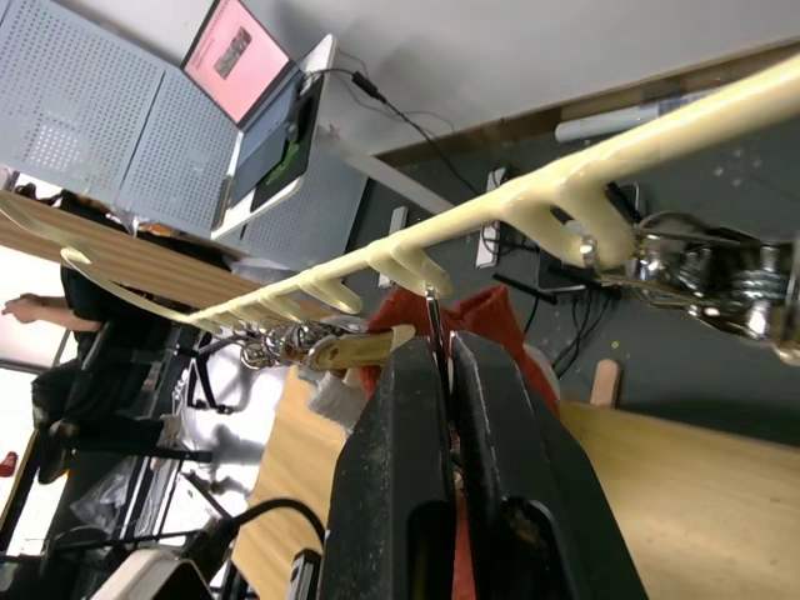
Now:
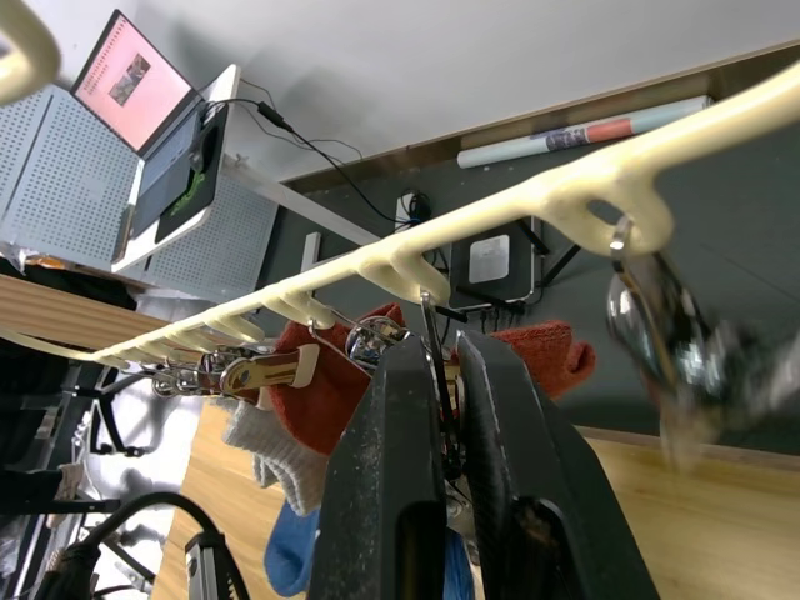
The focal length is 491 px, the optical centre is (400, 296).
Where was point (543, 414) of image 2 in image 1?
on the gripper
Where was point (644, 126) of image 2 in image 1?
hidden
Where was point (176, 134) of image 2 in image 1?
[274, 105]
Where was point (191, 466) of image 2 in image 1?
[277, 427]
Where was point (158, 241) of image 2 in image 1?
[252, 210]
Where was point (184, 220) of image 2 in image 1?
[277, 190]
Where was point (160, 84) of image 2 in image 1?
[260, 56]
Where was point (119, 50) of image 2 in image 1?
[224, 24]
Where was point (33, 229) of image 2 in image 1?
[144, 197]
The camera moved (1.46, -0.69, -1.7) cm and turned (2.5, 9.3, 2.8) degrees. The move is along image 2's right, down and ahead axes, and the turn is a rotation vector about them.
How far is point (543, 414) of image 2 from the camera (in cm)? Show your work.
In image 1: it moves with the camera, so can't triangulate
Depth by eye ≈ 7.1 cm
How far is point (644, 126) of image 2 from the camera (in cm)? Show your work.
In image 1: hidden, so can't triangulate
Depth by eye ≈ 99.9 cm
